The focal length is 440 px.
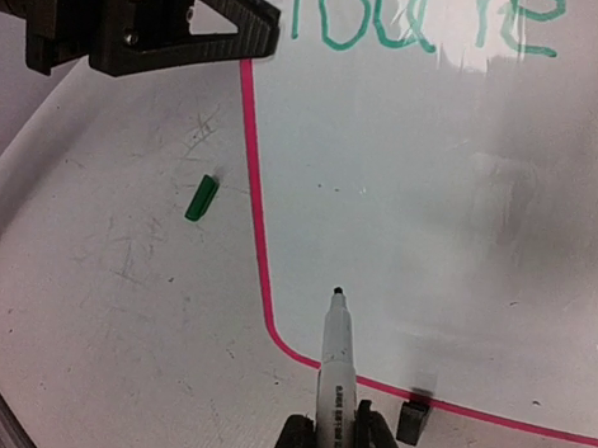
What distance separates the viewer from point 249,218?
355 millimetres

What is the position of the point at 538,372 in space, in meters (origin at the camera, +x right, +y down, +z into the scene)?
(0.114, 0.073, 0.180)

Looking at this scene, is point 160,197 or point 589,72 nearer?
point 589,72

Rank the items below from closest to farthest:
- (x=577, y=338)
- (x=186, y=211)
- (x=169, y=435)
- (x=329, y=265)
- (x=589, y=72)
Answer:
(x=589, y=72) → (x=577, y=338) → (x=329, y=265) → (x=169, y=435) → (x=186, y=211)

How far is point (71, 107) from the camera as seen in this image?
1.757ft

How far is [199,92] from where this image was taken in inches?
17.92

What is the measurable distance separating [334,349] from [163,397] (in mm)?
240

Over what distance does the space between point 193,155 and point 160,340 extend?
178 mm

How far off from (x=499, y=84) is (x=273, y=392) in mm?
235

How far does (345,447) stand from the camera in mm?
79

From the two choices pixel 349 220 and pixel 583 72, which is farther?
pixel 349 220

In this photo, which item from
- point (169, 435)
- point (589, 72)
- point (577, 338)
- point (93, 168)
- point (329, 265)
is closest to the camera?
point (589, 72)

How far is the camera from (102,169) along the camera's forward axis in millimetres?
446

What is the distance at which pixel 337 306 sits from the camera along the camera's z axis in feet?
0.43

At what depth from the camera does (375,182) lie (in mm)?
179

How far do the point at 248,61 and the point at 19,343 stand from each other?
1.222 ft

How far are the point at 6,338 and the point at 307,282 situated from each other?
14.02 inches

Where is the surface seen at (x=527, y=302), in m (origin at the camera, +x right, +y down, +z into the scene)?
(0.097, 0.034, 0.167)

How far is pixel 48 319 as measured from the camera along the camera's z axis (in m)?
0.37

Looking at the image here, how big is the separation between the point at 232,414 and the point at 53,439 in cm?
17.9

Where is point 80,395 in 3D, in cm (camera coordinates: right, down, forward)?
(-18.7, 14.5, 32.3)

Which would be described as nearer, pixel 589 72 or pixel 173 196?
pixel 589 72

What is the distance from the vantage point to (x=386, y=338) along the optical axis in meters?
0.22
